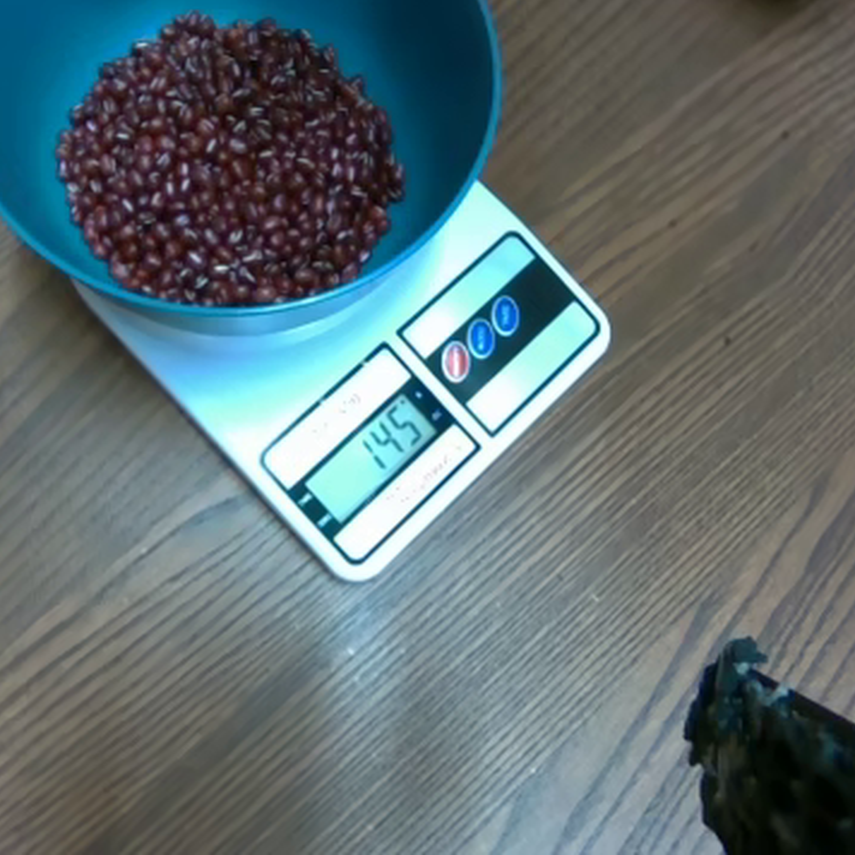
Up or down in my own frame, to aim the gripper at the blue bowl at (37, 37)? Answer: Up
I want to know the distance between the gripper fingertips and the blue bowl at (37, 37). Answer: 25.9 cm
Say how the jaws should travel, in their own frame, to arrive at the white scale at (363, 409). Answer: Right by 1.0 cm / down by 5.3 cm / forward by 19.9 cm
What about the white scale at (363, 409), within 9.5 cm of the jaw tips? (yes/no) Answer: No
